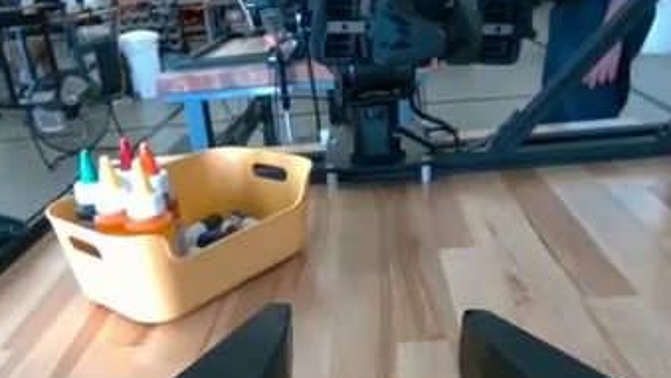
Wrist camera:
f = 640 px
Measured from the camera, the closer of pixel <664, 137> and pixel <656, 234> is pixel <656, 234>.
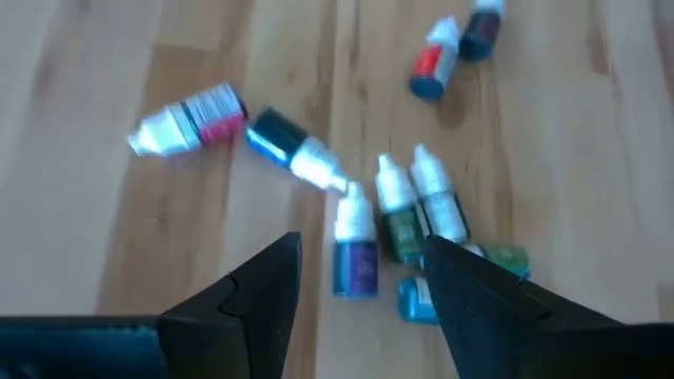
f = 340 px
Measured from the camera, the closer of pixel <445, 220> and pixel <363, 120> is pixel <445, 220>.
